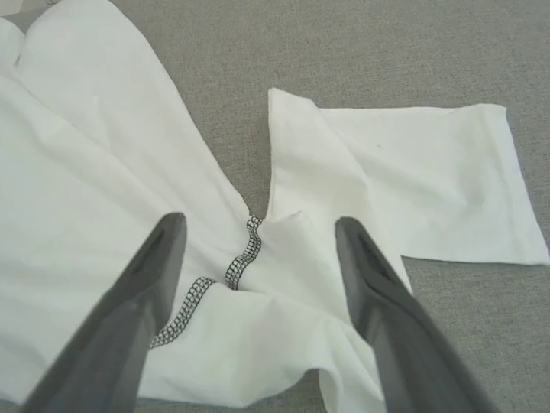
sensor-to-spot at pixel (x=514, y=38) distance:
28.9cm
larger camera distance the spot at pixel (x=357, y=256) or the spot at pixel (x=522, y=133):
The spot at pixel (x=522, y=133)
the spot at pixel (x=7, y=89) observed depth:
21.3cm
